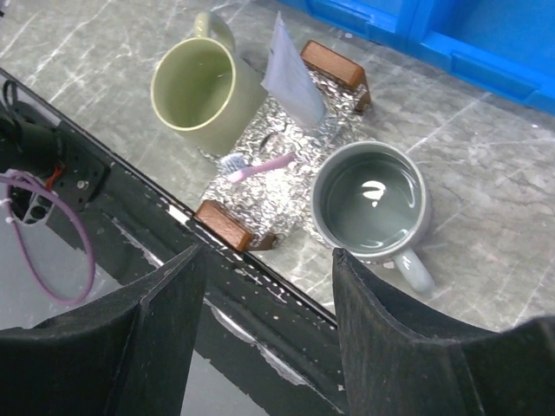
Query: How far is the spot at pixel column 474, row 294 from where the picture was taken? Use a full sentence.
Result: Relative to the camera, the spot at pixel column 474, row 294 sits at a depth of 33.9cm.
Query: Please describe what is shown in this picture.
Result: The picture shows two mugs on a grey mottled surface beside a foil-covered object with brown ends that holds a toothbrush and a pale tube, with dark gripper fingers in the foreground and a blue container at the top.
Query: What's the depth to the pale toothpaste tube at column 293, row 78? Use a full sentence.
Result: From where the picture was taken, the pale toothpaste tube at column 293, row 78 is about 26.6cm away.
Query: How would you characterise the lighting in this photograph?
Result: The scene is lit brightly enough for the objects on the surface to be seen clearly.
Query: Depth estimate for the black rail at column 254, row 287, please. Use a full sentence.
Result: The range from the camera to the black rail at column 254, row 287 is 40.7cm.
Query: Which one is more distant from the lens: the spot at pixel column 415, row 347 or the pink toothbrush at column 259, row 166? Use a full sentence.
Result: Given the spot at pixel column 415, row 347 and the pink toothbrush at column 259, row 166, the farther one from the lens is the pink toothbrush at column 259, row 166.
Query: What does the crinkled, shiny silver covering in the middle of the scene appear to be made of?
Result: It appears to be made of metallic foil.
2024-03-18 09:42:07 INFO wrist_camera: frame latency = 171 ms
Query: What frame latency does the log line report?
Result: 171 ms
